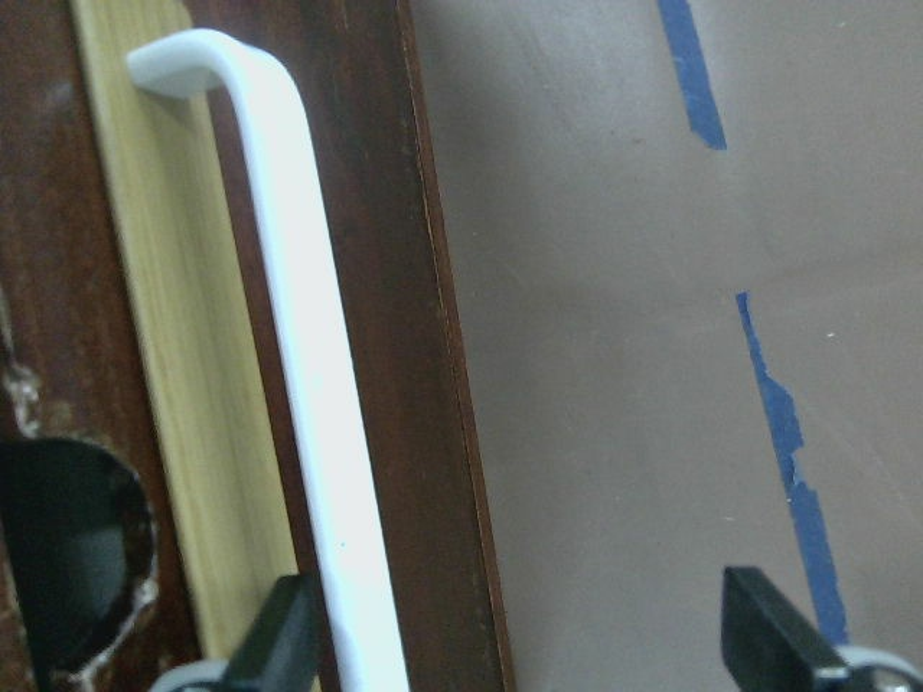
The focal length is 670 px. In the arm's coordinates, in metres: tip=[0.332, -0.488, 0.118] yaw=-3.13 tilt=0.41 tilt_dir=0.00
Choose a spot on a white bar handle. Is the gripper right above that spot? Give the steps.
White bar handle: pixel (193, 61)
Spot straight below the gripper: (612, 465)
Error right in the image ≈ -0.047 m
Error up in the image ≈ 0.117 m
Image right, in the arm's axes = (cos(yaw), sin(yaw)) = (cos(-3.13), sin(-3.13)) = (-1.000, -0.012)
Image up, in the arm's axes = (-sin(yaw), cos(yaw)) = (0.012, -1.000)
Move = error right × image right + error up × image up = -0.047 × (-1.000, -0.012) + 0.117 × (0.012, -1.000) = (0.048, -0.116) m
Target = tip + move = (0.332, -0.488) + (0.048, -0.116) = (0.380, -0.604) m
Distance to move = √(0.048² + (-0.116)²) = 0.126 m
Lined up (within 0.02 m)? 0.126 ≥ 0.02, so no
